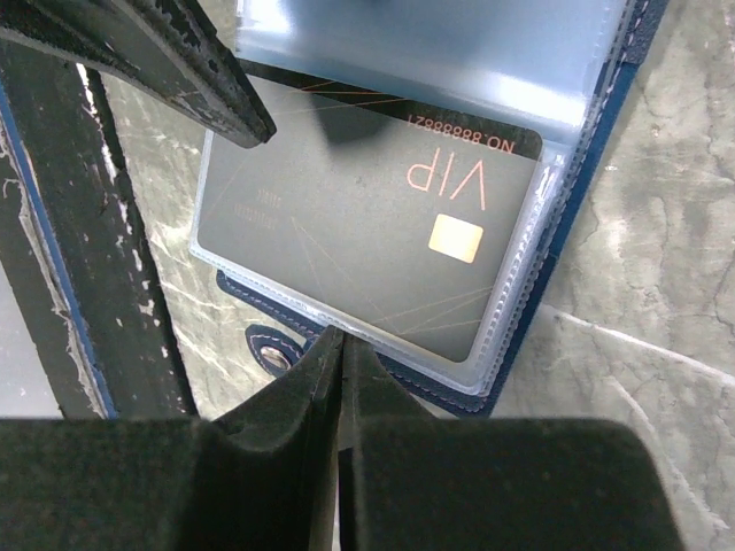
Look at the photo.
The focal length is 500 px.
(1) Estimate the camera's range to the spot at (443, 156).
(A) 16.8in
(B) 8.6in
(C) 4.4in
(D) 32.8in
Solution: C
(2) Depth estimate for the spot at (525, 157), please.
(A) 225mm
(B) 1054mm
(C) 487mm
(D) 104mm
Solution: D
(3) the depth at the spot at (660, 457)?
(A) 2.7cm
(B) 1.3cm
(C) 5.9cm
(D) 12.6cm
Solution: D
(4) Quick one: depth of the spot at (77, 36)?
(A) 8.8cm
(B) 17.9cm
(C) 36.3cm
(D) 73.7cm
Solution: A
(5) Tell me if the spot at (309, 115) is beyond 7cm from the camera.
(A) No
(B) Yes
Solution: B
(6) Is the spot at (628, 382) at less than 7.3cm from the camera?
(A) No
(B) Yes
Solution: A
